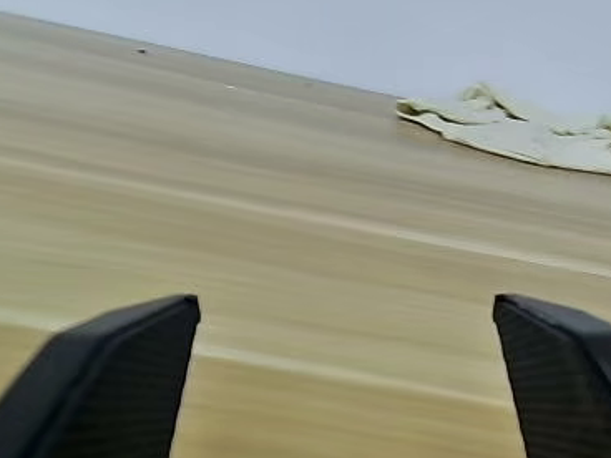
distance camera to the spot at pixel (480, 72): 570 millimetres.
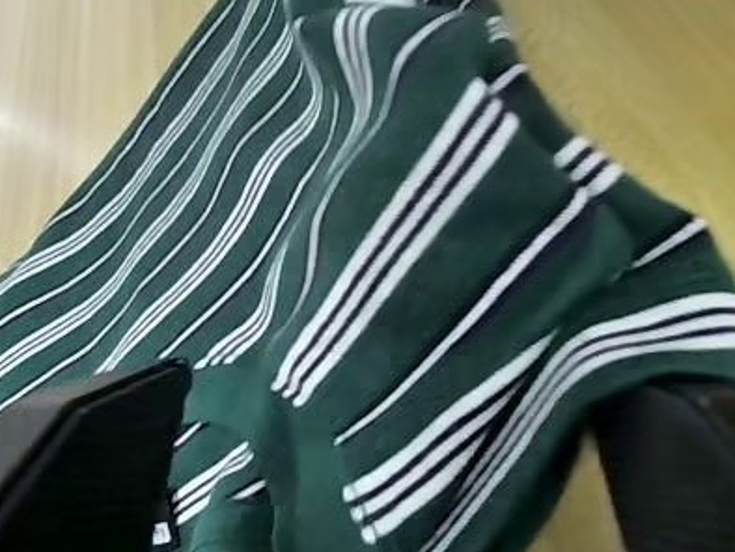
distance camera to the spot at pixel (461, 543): 106 millimetres.
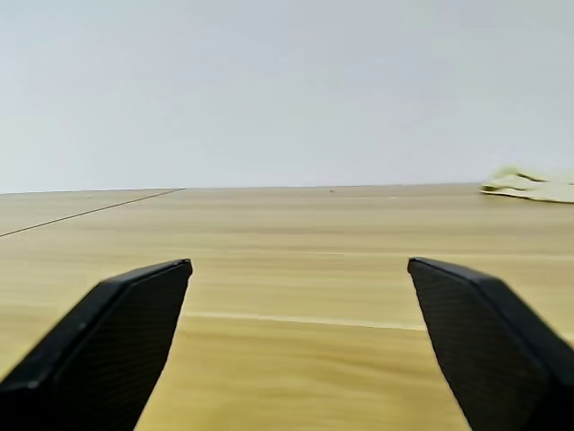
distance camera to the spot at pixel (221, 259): 280 millimetres.
